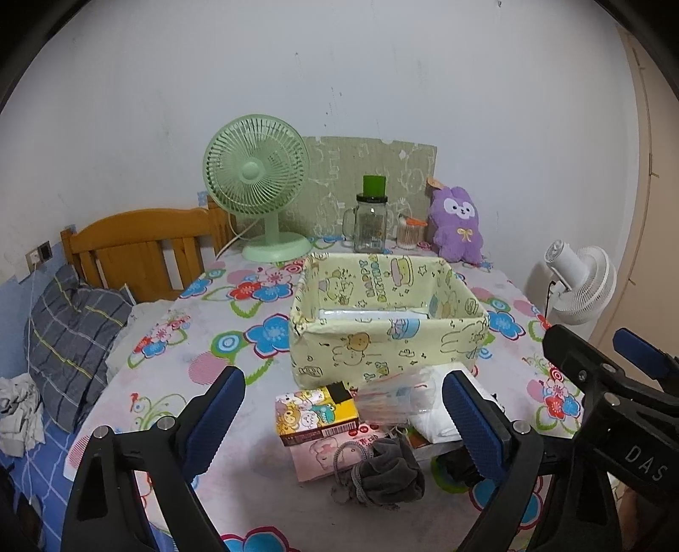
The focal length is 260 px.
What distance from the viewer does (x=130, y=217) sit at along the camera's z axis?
630 mm

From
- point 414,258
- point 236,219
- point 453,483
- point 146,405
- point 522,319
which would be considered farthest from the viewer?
point 236,219

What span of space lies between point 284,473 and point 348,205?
2.110 ft

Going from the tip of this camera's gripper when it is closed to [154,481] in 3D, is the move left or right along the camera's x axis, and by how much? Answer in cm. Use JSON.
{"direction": "left", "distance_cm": 4.7}

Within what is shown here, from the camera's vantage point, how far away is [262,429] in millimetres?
225

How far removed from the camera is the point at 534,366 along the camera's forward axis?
29.0 cm

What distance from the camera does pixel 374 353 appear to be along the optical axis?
0.24 metres

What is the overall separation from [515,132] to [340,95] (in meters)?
0.52

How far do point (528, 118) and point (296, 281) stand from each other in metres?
0.84

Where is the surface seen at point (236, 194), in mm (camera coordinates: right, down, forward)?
(-205, -198, 449)

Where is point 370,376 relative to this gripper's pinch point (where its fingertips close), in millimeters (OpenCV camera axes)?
(29, 46, 125)

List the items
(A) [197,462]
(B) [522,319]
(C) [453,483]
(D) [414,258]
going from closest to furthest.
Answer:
(A) [197,462], (C) [453,483], (D) [414,258], (B) [522,319]

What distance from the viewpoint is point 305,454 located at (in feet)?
0.66

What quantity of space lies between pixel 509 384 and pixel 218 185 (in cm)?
59.1

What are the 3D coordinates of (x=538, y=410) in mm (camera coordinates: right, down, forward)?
(237, 137, 227)

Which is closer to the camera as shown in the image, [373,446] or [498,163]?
[373,446]

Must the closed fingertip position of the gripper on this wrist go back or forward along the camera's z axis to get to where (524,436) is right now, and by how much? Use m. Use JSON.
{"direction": "back", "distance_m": 0.071}

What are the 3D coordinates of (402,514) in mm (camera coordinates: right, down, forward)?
(48, 176, 153)

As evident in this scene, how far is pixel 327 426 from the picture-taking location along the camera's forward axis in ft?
0.67

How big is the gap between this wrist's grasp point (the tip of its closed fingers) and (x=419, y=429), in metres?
0.10

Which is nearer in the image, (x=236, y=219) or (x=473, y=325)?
(x=473, y=325)

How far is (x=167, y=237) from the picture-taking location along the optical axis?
2.219 feet

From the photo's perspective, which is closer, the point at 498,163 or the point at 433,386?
the point at 433,386

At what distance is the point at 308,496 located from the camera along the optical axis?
16.8cm

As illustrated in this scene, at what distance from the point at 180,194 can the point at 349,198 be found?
1.690 ft

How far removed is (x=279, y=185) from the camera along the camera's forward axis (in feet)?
1.50

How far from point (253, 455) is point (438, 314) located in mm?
286
